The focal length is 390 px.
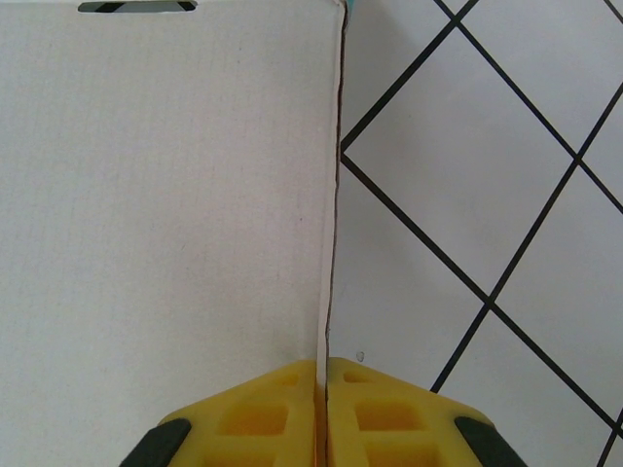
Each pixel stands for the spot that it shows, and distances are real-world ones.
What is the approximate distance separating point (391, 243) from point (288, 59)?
0.292ft

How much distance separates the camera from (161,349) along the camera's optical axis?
128 millimetres

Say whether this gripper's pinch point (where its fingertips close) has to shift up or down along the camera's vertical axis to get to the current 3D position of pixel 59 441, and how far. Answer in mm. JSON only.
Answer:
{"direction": "down", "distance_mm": 29}

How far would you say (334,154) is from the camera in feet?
0.52

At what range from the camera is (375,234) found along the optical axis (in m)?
0.17

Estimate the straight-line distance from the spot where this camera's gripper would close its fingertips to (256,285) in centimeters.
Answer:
5.4

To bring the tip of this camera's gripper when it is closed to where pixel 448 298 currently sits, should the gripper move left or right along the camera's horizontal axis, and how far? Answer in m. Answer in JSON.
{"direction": "right", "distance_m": 0.060}

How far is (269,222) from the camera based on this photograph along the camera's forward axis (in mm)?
144

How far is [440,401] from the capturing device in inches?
2.67

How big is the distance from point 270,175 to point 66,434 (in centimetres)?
10.9

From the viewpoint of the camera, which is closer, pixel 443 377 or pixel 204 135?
pixel 204 135

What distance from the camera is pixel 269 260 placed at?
0.467 feet

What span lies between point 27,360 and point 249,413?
92 mm

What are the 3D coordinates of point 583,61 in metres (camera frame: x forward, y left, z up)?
(0.218, -0.156, 0.101)

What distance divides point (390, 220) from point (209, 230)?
0.255 feet

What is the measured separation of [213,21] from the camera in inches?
5.98

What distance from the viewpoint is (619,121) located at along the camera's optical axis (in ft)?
0.73

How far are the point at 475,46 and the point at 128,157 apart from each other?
0.17m

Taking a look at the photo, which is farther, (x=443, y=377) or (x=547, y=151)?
(x=547, y=151)

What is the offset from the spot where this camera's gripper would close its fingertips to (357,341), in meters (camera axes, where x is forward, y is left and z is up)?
(0.065, -0.017, -0.008)

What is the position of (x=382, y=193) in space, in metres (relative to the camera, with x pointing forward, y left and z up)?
(0.169, -0.031, 0.020)

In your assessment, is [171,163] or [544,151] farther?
[544,151]

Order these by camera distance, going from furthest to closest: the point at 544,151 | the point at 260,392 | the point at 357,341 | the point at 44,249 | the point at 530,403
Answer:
1. the point at 544,151
2. the point at 530,403
3. the point at 357,341
4. the point at 44,249
5. the point at 260,392

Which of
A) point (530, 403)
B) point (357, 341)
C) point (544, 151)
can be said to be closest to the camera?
point (357, 341)

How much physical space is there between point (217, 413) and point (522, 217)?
0.591 ft

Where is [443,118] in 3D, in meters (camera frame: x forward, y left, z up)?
(0.184, -0.063, 0.057)

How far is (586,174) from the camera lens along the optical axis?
209mm
